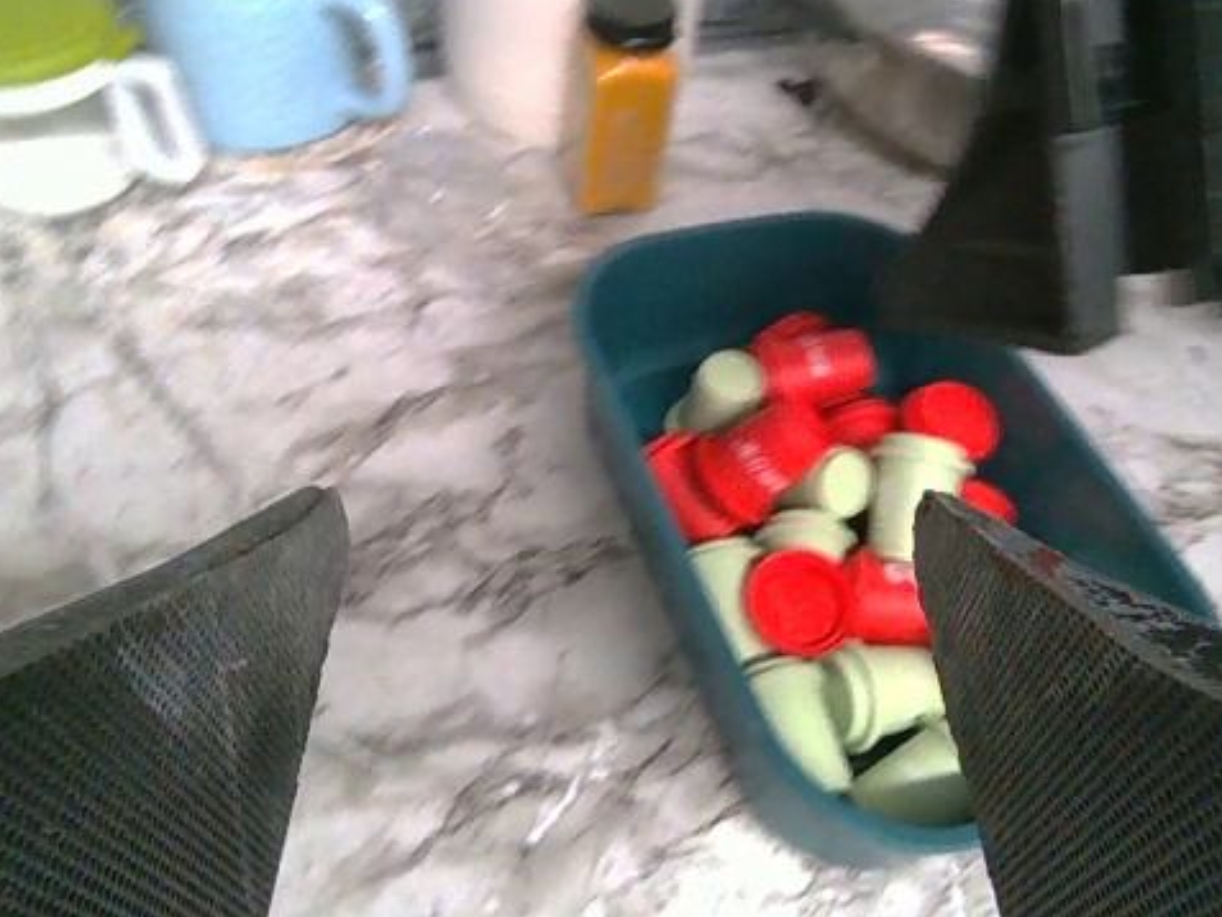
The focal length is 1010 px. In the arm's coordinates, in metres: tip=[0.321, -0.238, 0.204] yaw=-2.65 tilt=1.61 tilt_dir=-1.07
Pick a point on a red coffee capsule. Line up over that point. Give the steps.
Red coffee capsule: pixel (800, 598)
Where the gripper would land: (520, 895)
Error right in the picture ≈ 0.086 m
Error up in the picture ≈ 0.088 m
Picture right, in the arm's axes = (cos(yaw), sin(yaw)) = (cos(-2.65), sin(-2.65)) = (-0.882, -0.472)
Picture up, in the arm's axes = (-sin(yaw), cos(yaw)) = (0.472, -0.882)
Move = error right × picture right + error up × picture up = 0.086 × (-0.882, -0.472) + 0.088 × (0.472, -0.882) = (-0.034, -0.118) m
New position = tip + move = (0.321, -0.238) + (-0.034, -0.118) = (0.287, -0.356) m
Distance to move = √((-0.034)² + (-0.118)²) = 0.123 m
Lined up to begin with (within 0.02 m)? 0.123 ≥ 0.02, so no
